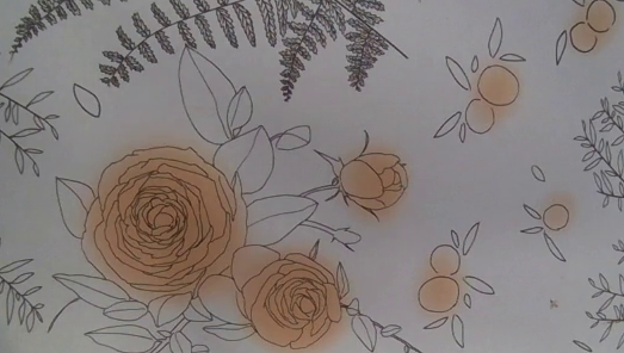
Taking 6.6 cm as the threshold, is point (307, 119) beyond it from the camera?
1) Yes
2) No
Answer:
1
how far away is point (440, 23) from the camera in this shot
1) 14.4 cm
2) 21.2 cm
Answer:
1
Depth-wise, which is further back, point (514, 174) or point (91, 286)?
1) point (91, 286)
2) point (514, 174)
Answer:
2
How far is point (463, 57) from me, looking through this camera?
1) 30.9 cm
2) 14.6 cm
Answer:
2
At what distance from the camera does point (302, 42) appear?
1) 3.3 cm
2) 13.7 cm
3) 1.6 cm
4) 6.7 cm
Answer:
2
